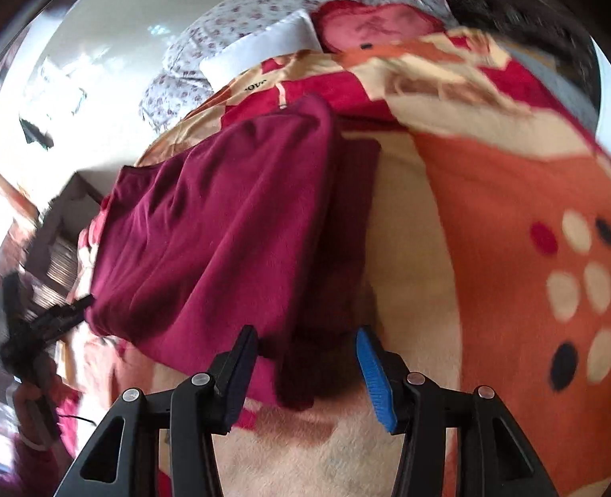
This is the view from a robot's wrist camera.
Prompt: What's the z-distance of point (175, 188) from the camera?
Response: 24.8cm

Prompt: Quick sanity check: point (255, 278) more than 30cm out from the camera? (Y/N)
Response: N

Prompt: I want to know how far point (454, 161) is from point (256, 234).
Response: 17.5cm

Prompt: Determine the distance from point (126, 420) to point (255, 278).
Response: 10.1cm

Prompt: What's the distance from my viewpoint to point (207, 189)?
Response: 21.5cm

